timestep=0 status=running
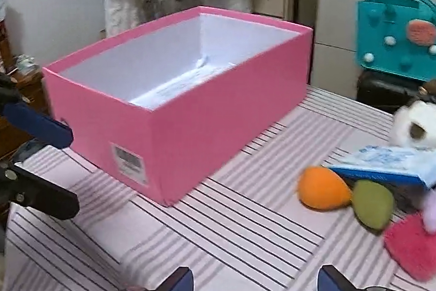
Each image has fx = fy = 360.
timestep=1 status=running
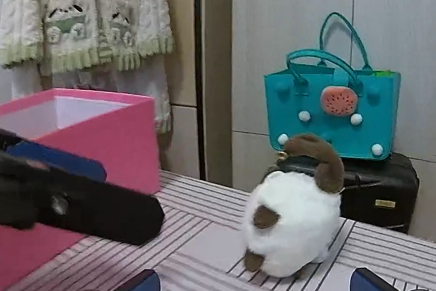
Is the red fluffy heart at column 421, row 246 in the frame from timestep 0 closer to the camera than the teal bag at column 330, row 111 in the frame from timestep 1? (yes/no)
yes
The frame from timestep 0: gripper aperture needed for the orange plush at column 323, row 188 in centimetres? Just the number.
5.1
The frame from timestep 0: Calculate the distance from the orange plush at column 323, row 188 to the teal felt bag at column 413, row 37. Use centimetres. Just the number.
68.2
